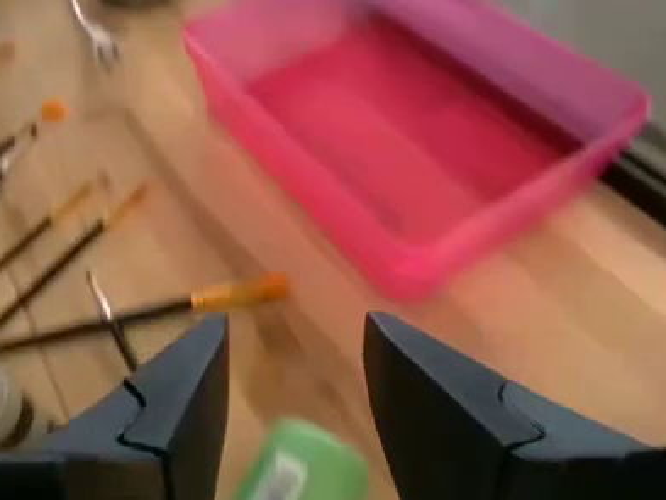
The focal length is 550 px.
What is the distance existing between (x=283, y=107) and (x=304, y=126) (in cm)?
2.7

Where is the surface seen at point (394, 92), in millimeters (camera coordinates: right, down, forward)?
(46, -123, 439)

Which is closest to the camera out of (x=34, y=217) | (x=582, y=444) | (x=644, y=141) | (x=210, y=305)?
(x=582, y=444)

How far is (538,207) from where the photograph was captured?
0.331 metres

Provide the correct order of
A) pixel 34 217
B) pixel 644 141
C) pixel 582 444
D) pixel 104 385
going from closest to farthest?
pixel 582 444
pixel 104 385
pixel 34 217
pixel 644 141

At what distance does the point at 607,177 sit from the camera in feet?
1.260

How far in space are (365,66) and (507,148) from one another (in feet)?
0.442

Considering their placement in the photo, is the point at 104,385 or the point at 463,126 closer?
the point at 104,385

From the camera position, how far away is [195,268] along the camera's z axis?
0.340m

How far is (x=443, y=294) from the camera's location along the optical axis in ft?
1.096

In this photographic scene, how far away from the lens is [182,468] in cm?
6.2

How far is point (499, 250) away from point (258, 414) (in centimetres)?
17.6

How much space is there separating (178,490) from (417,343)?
47 millimetres

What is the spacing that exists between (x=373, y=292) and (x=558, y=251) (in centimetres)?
11.7

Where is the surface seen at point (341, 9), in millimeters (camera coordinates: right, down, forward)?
(6, -201, 463)

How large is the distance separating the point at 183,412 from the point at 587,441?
1.79 inches

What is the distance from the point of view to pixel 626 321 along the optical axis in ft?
1.078

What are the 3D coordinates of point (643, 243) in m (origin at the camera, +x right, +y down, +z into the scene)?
(0.186, -0.004, 0.361)

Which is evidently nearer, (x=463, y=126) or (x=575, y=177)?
(x=575, y=177)

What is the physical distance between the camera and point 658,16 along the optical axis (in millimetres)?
500

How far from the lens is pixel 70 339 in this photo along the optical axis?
12.12 inches

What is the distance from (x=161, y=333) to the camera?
0.312 m

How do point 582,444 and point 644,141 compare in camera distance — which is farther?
point 644,141
